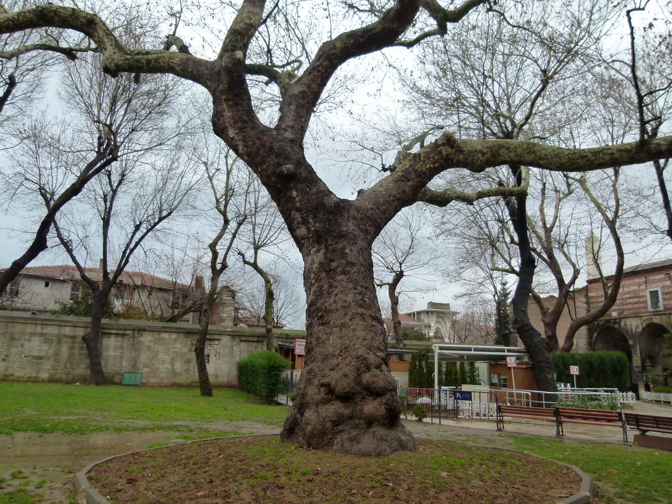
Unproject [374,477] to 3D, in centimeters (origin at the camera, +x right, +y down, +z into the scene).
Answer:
(30, 180, 384)

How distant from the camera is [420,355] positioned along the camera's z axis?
19969 mm

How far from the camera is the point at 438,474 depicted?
4.05 meters

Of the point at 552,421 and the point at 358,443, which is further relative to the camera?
the point at 552,421

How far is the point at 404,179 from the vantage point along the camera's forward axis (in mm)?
6145

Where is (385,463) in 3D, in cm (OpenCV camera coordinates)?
(43, 184, 419)

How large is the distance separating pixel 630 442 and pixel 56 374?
2194cm

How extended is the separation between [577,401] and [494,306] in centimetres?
2537

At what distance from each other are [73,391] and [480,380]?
1757 cm

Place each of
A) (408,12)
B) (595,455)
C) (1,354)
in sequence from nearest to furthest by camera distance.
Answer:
(408,12), (595,455), (1,354)

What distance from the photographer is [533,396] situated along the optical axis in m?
18.3

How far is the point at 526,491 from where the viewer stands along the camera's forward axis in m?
4.01

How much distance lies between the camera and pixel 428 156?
6160 mm

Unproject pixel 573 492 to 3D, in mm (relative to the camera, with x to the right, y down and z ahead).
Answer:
(2096, 2121, 4246)

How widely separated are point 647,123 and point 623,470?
15.3 ft

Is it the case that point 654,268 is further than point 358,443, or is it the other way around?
point 654,268

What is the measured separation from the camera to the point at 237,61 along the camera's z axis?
5.88m

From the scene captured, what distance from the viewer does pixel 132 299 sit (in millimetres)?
32156

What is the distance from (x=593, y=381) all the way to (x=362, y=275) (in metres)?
24.7

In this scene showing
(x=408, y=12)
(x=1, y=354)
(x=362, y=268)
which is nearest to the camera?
(x=362, y=268)

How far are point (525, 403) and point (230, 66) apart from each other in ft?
56.5

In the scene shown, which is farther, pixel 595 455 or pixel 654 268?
pixel 654 268

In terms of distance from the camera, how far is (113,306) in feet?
91.2
